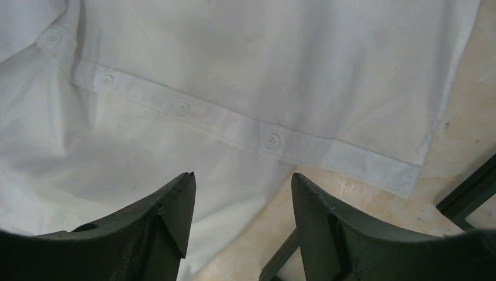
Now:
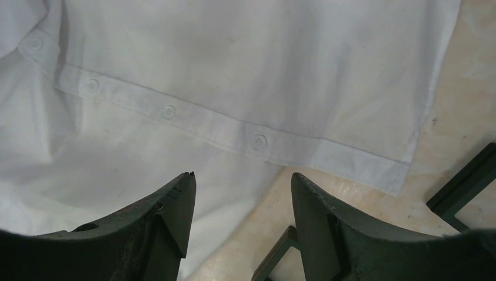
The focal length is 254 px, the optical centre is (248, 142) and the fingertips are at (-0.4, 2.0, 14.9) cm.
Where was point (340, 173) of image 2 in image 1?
[351, 174]
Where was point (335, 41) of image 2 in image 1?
[350, 42]
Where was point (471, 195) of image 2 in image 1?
[483, 199]
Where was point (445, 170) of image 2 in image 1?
[456, 174]
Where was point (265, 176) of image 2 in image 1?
[277, 175]
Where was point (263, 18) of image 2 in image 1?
[279, 18]
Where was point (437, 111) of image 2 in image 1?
[450, 115]
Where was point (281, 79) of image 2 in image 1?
[296, 79]
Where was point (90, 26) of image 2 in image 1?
[107, 22]
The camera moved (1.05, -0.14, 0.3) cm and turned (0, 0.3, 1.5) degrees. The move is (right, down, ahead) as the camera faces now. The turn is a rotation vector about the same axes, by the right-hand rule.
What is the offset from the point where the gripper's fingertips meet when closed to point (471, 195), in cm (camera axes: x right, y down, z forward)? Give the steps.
In image 1: (483, 199)
Lens distortion: small
With the camera's turn undone = (483, 199) rotated by (0, -0.3, -1.5) degrees = (482, 193)
Parallax in x = 482 - 471 = 11 px
Pixels from centre = 482 - 248 = 234 px
Depth = (focal length * move right - pixels from centre * move ahead) / parallax = (254 * 1.05 - 234 * 0.3) / 11 = (266.7 - 70.2) / 11 = 196.5 / 11 = 17.9 cm
Right of the camera: about 16.0 cm
Down from the camera: about 3.8 cm
Offset = (right, down, depth) - fingertips = (16.0, 3.8, 17.9) - (-0.4, 2.0, 14.9) = (16.4, 1.8, 3.0) cm
Between the fingers? no
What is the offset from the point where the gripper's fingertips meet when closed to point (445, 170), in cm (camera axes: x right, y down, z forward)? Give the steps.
In image 1: (456, 174)
Lens distortion: small
With the camera's turn undone = (456, 174) rotated by (0, -0.3, -1.5) degrees = (455, 168)
Parallax in x = 455 - 445 = 10 px
Pixels from centre = 455 - 248 = 207 px
Depth = (focal length * move right - pixels from centre * move ahead) / parallax = (254 * 1.05 - 207 * 0.3) / 10 = (266.7 - 62.1) / 10 = 204.6 / 10 = 20.5 cm
Right of the camera: about 16.2 cm
Down from the camera: about 2.3 cm
Offset = (right, down, depth) - fingertips = (16.2, 2.3, 20.5) - (-0.4, 2.0, 14.9) = (16.6, 0.3, 5.6) cm
Between the fingers? no
